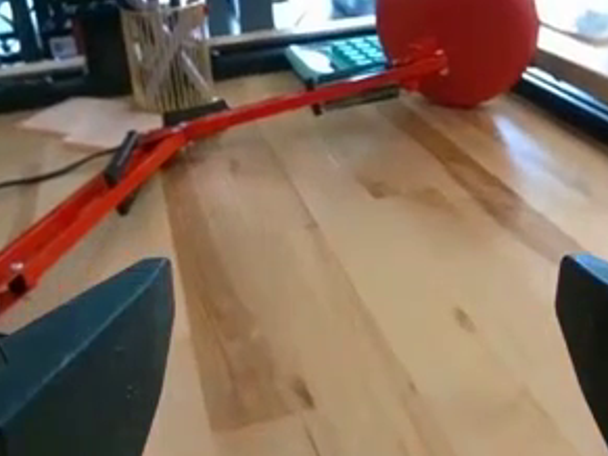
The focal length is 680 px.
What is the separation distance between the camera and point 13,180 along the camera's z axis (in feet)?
1.767

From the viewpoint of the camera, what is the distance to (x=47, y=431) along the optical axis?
6.9 centimetres

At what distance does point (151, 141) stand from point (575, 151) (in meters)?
0.324

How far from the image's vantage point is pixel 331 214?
1.494ft

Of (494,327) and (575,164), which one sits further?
(575,164)

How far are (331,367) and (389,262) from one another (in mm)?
93

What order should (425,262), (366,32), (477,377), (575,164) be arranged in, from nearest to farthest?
1. (477,377)
2. (425,262)
3. (575,164)
4. (366,32)

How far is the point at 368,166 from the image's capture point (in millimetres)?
515

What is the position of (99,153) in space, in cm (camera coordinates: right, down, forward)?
(-17.2, -6.3, 57.4)

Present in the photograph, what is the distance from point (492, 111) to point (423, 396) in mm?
351

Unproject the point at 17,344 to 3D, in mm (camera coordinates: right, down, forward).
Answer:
(-32, 13, 77)

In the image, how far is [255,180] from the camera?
1.665 ft

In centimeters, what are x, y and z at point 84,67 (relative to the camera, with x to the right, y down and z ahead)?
(-24.5, -18.0, 75.3)

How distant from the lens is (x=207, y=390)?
12.71 inches

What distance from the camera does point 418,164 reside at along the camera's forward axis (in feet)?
1.680

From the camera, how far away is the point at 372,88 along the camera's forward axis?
0.583 meters

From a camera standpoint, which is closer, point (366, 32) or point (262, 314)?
point (262, 314)

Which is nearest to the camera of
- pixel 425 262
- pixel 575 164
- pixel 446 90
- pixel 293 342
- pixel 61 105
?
pixel 293 342

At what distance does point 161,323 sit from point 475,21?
1.708 ft

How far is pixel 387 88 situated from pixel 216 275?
0.885 feet

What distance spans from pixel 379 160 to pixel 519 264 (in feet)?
0.550

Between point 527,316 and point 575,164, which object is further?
point 575,164

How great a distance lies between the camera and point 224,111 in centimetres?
55.2
